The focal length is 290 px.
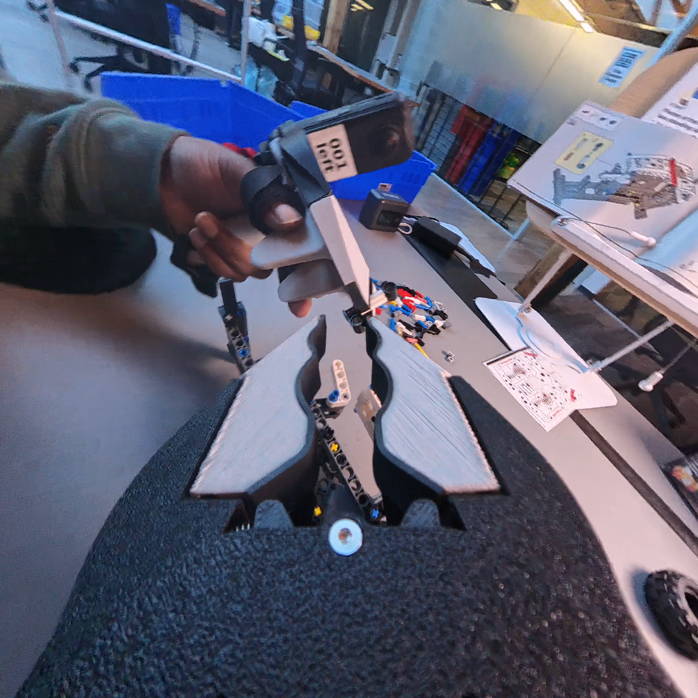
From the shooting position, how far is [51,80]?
81.09 inches

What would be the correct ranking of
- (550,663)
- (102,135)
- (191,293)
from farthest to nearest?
(191,293) → (102,135) → (550,663)

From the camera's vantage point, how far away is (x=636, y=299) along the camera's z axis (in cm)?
301.8

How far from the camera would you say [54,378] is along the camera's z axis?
0.657 feet

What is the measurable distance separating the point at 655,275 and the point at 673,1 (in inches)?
199.45

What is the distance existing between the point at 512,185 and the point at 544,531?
1.656 ft

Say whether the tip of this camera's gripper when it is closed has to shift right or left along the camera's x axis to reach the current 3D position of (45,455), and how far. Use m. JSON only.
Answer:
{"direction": "left", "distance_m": 0.178}

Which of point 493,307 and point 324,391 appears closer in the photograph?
point 324,391

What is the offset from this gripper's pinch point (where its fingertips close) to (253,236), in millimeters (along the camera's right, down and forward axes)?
(-67, -65, 54)

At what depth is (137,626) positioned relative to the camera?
4.2cm

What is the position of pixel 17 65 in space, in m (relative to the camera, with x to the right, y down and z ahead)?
(-2.302, -1.971, 2.037)

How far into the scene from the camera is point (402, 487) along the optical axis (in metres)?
0.07

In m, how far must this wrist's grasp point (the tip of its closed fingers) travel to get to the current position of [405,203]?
0.49

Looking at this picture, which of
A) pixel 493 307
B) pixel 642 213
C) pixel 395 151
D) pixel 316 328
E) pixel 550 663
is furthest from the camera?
pixel 493 307

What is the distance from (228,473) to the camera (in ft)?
0.22

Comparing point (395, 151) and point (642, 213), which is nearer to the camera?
point (395, 151)

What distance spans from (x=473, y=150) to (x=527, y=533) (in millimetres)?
5692

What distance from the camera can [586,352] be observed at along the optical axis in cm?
223.2

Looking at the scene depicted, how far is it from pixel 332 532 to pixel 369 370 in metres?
0.26

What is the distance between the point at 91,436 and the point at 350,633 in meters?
0.22

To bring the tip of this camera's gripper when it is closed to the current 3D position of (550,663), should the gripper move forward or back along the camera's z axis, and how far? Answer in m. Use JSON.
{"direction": "back", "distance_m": 0.114}

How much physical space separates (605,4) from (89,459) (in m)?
5.58

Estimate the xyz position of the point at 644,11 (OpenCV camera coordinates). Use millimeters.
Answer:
(2987, -3421, 2965)

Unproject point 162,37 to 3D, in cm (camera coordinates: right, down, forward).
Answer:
(-131.5, -219.8, 206.7)

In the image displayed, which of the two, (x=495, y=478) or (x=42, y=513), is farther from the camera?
(x=42, y=513)

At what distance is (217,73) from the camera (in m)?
2.02

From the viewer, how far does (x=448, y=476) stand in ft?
0.22
